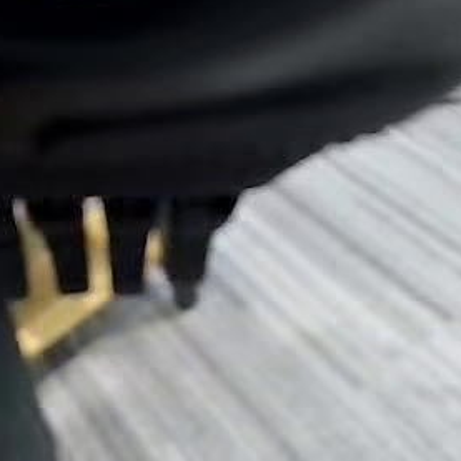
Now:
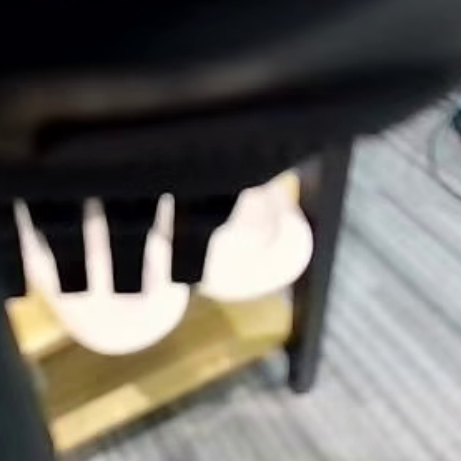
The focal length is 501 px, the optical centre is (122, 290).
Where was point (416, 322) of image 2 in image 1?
[286, 222]
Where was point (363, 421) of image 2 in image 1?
[247, 323]
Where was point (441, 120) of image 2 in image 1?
hidden
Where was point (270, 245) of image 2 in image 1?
hidden
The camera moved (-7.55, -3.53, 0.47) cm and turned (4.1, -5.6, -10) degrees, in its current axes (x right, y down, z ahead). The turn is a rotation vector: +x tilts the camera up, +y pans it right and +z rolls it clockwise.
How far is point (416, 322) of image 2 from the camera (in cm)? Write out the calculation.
Same point in image 1: (286, 222)
Lens distortion: small
With the camera's turn undone = (286, 222) rotated by (-4.1, 5.6, 10) degrees = (348, 291)
Disparity in x = 348 - 416 = -68 px
Pixels from centre = 348 - 122 = 226 px
Depth = (focal length × move right - pixels from centre × move ahead) / disparity = (501 × (-7.55) - 226 × 0.47) / (-68) = (-3782.55 - 106.22) / (-68) = -3888.77 / (-68) = 57.2 cm
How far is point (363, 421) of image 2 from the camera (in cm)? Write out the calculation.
Same point in image 1: (247, 323)
Lens distortion: small
With the camera's turn undone = (247, 323) rotated by (-4.1, 5.6, 10) degrees = (290, 387)
Disparity in x = 290 - 363 = -73 px
Pixels from centre = 290 - 122 = 168 px
Depth = (focal length × move right - pixels from centre × move ahead) / disparity = (501 × (-7.55) - 168 × 0.47) / (-73) = (-3782.55 - 78.96) / (-73) = -3861.51 / (-73) = 52.9 cm
